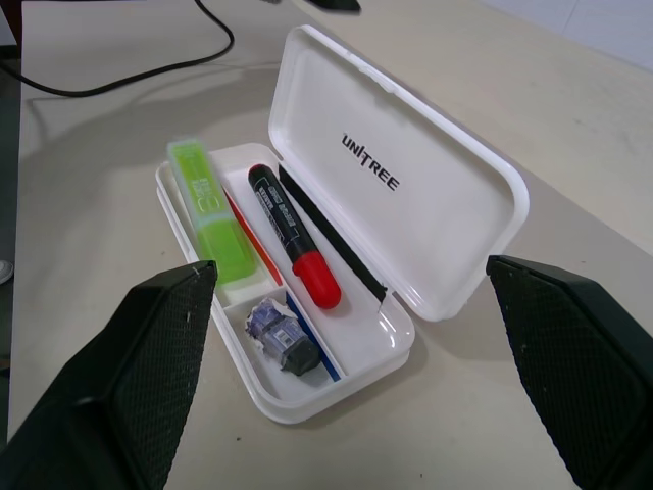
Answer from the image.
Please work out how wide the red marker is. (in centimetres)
1.7 cm
